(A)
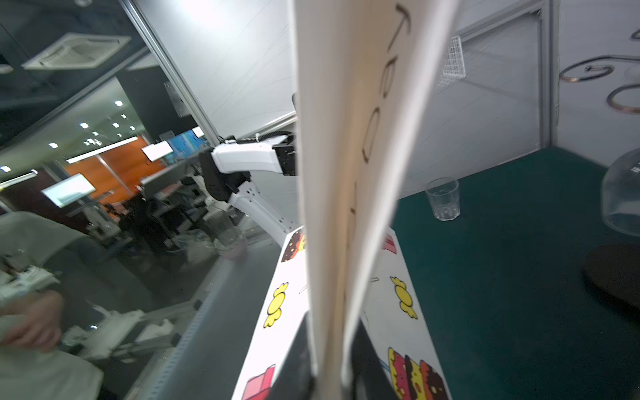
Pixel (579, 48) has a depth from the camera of 54.7 centimeters.
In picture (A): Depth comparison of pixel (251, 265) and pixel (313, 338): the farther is pixel (251, 265).
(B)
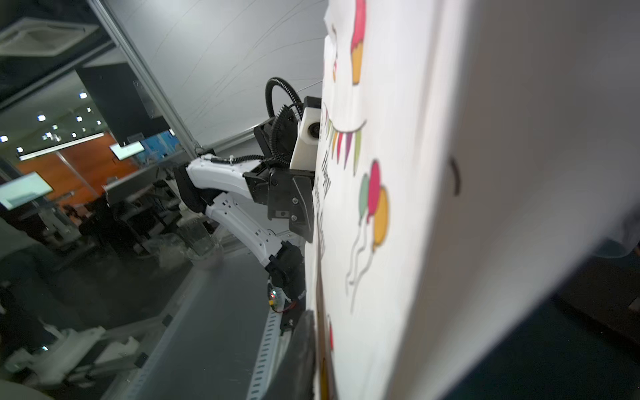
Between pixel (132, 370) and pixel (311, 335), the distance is 84.5 centimeters.
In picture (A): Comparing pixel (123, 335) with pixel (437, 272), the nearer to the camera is pixel (437, 272).
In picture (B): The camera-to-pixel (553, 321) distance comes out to 38.6 centimeters.
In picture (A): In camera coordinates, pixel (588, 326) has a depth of 34.4 centimeters.
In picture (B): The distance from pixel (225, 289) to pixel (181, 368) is 21.5 centimeters.
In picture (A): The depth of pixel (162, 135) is 80.1 centimeters.
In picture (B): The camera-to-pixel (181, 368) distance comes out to 55.8 centimeters.
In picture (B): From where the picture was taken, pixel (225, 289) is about 74.2 centimeters away.
